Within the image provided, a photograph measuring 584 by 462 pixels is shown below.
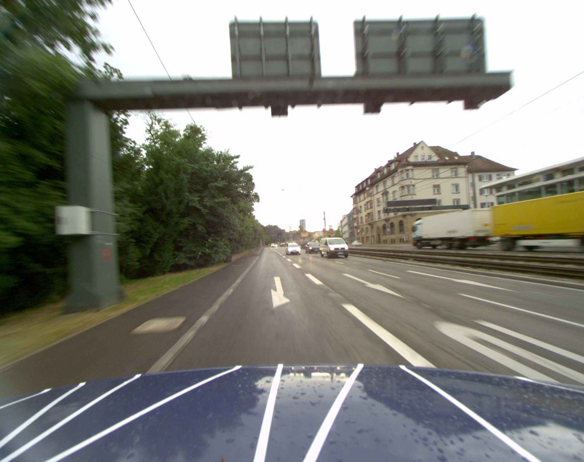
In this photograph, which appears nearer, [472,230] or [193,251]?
[193,251]

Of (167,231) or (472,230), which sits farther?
(472,230)

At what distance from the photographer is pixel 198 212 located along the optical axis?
53.1 feet

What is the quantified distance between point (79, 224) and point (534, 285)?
13.1 metres

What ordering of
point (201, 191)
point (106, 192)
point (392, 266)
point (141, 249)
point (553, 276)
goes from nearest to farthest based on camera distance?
point (106, 192) < point (553, 276) < point (141, 249) < point (392, 266) < point (201, 191)

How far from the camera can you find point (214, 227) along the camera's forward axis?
18.5 m

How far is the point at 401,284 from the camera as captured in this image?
9.07m

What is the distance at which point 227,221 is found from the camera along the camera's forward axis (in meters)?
17.1

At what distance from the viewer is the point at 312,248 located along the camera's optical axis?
34807 mm

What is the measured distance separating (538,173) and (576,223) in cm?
1466

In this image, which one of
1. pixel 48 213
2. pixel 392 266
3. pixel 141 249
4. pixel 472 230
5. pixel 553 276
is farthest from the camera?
pixel 472 230

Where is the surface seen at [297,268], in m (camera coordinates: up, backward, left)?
(-2.53, -15.93, -0.32)

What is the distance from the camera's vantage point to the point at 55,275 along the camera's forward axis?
689cm

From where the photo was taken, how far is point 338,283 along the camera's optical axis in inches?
382

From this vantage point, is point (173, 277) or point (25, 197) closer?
point (25, 197)

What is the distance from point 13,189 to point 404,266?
56.1ft

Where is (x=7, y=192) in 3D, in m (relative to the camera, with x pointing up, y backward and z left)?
(1.03, -6.17, 7.78)

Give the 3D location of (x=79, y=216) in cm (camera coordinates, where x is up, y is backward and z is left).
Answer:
(33, -526, 492)

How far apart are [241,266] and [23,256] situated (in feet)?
38.2

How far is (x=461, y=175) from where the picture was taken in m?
52.0

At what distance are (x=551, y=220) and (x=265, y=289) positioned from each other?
69.6 feet

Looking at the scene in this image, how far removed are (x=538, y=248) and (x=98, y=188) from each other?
93.6 feet

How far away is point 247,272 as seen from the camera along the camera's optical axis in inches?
543
